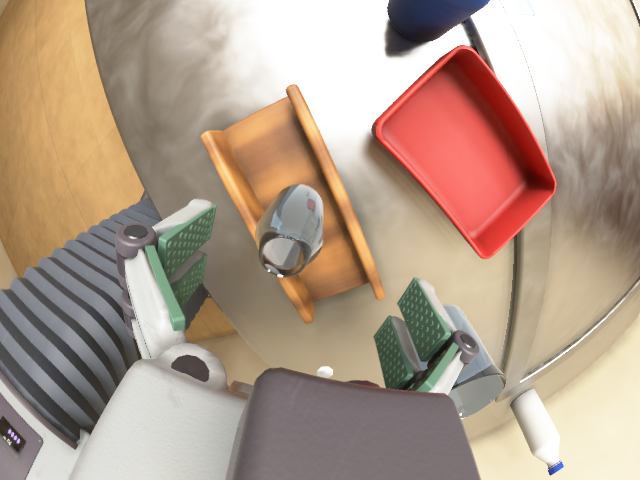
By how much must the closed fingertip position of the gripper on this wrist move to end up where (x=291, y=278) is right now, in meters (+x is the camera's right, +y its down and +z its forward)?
(-0.012, 0.006, 0.045)

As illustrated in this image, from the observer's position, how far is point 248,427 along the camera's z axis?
20 millimetres

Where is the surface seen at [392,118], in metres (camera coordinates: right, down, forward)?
(0.050, -0.084, 0.153)

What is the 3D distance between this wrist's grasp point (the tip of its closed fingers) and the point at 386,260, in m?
0.096

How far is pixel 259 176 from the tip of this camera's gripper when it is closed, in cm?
8.4

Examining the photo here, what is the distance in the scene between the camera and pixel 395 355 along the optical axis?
119mm

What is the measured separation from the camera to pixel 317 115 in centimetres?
15.8

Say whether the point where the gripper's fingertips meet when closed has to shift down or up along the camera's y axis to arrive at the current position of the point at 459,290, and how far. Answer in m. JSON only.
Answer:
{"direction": "down", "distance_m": 0.028}

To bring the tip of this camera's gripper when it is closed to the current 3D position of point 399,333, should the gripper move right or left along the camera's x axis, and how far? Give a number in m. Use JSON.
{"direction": "right", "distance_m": 0.054}

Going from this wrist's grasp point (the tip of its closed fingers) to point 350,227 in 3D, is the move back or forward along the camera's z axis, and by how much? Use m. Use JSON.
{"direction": "forward", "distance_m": 0.021}

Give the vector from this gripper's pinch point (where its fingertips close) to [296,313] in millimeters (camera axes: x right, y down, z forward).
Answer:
(-14, 48, 95)

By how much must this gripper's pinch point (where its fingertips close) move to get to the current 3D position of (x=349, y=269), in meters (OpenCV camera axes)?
(0.032, 0.001, 0.065)

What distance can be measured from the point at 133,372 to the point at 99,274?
0.485 meters

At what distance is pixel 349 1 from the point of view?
4.68 inches

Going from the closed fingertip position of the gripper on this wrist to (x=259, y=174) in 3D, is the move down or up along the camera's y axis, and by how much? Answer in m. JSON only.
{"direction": "up", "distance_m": 0.069}

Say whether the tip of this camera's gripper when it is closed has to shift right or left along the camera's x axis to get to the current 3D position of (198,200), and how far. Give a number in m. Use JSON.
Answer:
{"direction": "left", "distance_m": 0.051}

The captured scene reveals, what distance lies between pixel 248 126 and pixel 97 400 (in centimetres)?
45.6

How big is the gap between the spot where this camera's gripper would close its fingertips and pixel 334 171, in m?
0.065

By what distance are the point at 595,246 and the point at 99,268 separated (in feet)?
2.802

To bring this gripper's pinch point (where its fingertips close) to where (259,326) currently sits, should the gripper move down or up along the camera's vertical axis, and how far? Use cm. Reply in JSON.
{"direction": "down", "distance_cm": 6.6}
